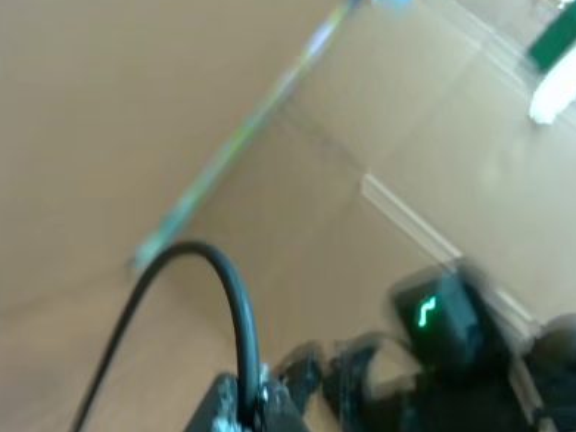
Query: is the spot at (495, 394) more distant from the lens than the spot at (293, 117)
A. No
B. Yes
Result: A
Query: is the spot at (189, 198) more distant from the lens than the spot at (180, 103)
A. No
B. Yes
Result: B
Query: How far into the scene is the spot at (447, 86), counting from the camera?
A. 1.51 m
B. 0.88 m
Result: B
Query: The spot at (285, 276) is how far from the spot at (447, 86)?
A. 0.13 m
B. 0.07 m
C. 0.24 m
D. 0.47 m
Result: D
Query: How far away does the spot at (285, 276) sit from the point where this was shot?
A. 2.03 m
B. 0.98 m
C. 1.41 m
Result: B
